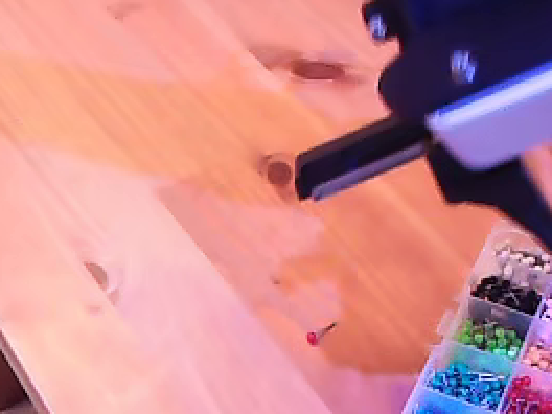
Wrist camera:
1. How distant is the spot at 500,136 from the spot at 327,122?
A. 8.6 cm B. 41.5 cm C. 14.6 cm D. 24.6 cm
D
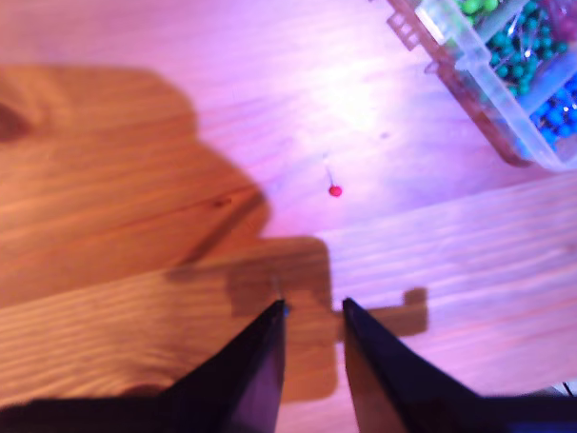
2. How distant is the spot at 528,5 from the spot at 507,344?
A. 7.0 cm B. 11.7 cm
B
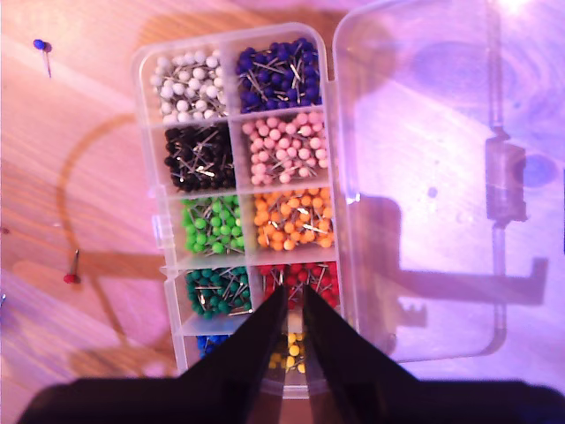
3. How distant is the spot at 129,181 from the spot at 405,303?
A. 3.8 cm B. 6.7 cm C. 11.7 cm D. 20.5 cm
C
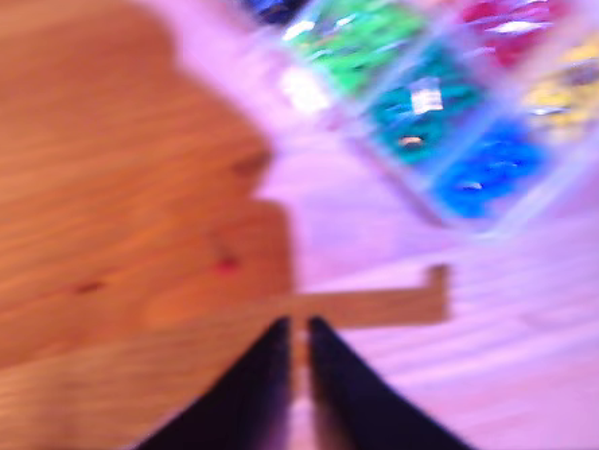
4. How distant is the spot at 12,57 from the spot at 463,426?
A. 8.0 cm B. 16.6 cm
B
